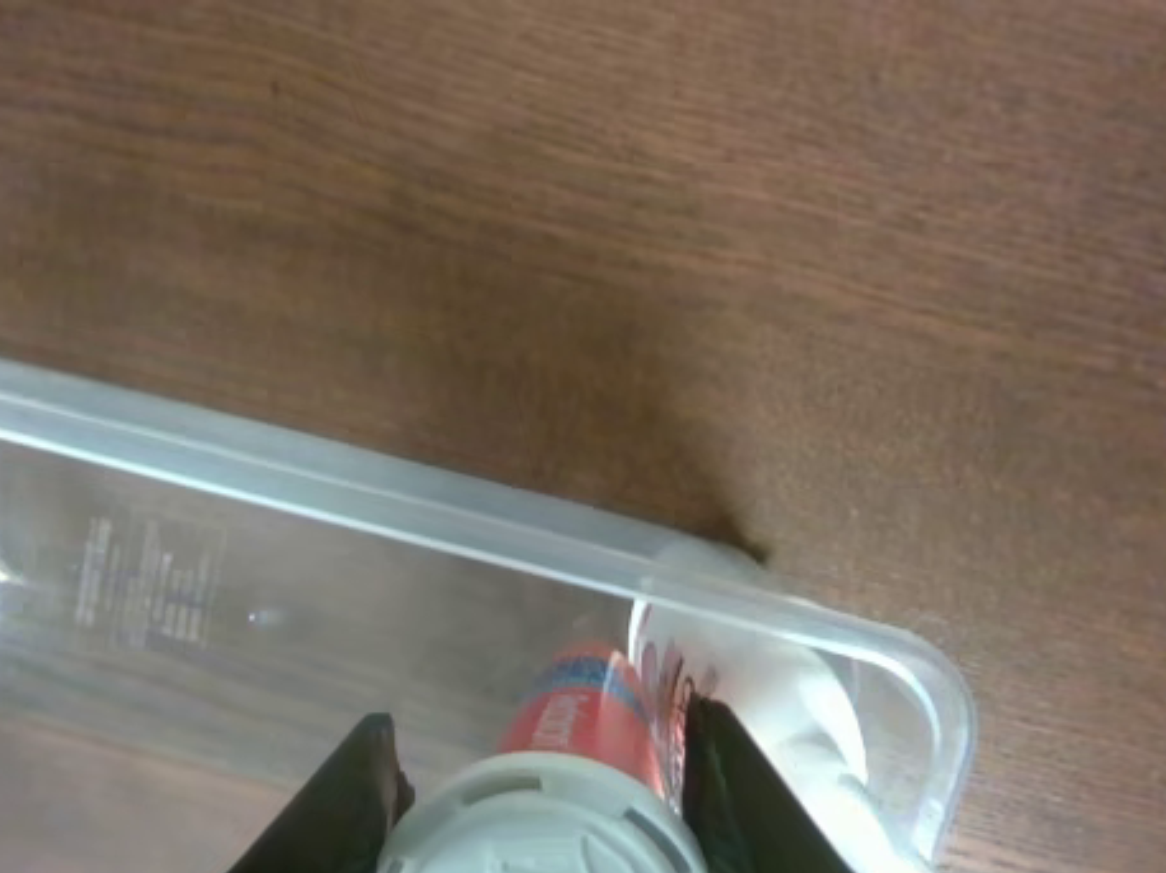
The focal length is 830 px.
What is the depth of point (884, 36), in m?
0.229
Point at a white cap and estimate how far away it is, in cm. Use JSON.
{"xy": [543, 838], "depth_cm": 7.6}
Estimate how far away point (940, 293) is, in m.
0.239
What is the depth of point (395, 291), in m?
0.245
